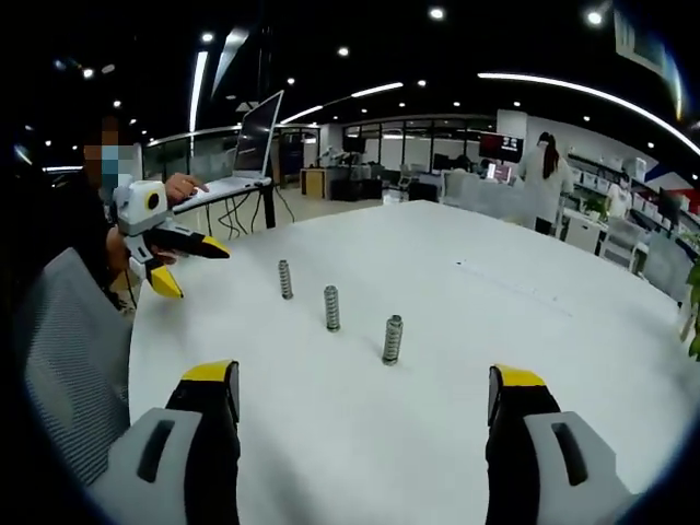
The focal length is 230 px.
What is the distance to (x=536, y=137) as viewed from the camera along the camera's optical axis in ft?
11.599

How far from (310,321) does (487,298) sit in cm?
27.4

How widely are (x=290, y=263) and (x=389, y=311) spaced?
0.754 ft

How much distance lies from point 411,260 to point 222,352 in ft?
1.213

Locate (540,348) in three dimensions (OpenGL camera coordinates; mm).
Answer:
(237, -105, -221)

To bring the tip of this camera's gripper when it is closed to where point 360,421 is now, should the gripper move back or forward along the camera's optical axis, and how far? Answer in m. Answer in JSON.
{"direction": "forward", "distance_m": 0.039}

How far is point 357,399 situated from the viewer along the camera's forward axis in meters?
0.185

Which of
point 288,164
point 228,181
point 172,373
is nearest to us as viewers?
point 172,373

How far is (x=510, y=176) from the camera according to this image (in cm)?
249.9

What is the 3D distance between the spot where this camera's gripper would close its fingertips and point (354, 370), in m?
0.100

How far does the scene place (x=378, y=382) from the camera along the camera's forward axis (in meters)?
0.204

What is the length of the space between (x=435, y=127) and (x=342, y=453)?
6574 millimetres

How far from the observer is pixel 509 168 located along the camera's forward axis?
2.491 meters

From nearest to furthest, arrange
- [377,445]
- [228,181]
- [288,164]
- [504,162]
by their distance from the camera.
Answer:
1. [377,445]
2. [228,181]
3. [504,162]
4. [288,164]

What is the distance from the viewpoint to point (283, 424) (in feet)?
0.511

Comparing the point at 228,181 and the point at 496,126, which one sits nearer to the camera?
the point at 228,181

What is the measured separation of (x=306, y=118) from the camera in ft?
17.879

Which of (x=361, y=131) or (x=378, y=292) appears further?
(x=361, y=131)

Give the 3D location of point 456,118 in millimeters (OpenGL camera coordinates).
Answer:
(2503, 3843, -4691)

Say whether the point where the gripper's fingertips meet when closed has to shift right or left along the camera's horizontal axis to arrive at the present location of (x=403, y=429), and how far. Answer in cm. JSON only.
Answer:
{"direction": "right", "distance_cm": 3.2}

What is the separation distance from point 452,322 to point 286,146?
645.8 centimetres

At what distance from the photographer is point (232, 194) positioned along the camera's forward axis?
1.563 ft

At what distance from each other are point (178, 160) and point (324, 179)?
3.994 metres

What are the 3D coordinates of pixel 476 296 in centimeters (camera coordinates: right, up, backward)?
(18.7, -4.6, -33.6)

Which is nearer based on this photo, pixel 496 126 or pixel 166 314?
pixel 166 314

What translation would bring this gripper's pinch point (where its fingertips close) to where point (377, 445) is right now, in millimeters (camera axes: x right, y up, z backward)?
(11, -78, -17)

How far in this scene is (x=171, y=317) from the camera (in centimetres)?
26.1
